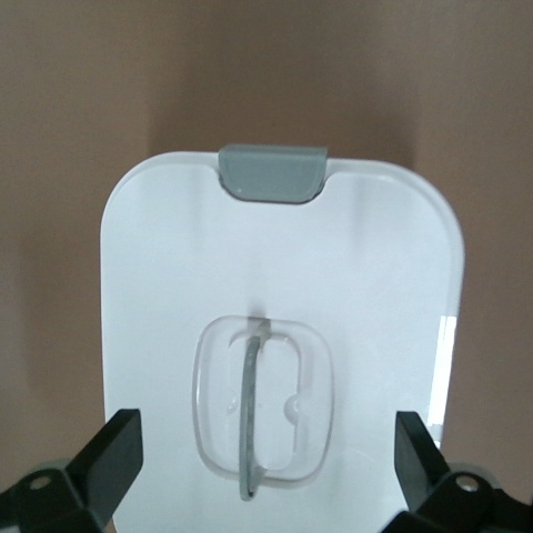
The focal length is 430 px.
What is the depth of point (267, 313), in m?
0.279
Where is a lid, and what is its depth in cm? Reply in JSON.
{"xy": [278, 317], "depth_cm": 27.9}
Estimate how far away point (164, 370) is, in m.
0.304
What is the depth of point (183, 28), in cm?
40.1
